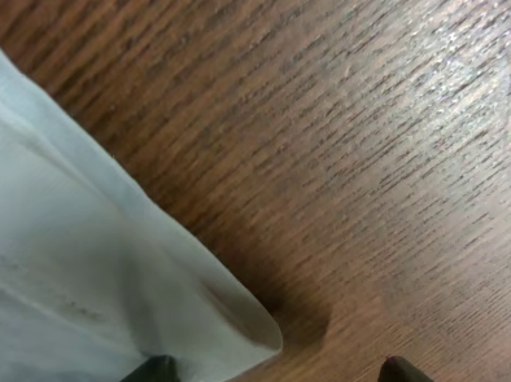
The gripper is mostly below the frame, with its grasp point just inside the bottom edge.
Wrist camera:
Q1. Shift the hand to face the white garment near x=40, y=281: how much over and up or down? In centimetres, please. Leave out the unit. Count right and down as positive.
A1. -4.3, -2.9

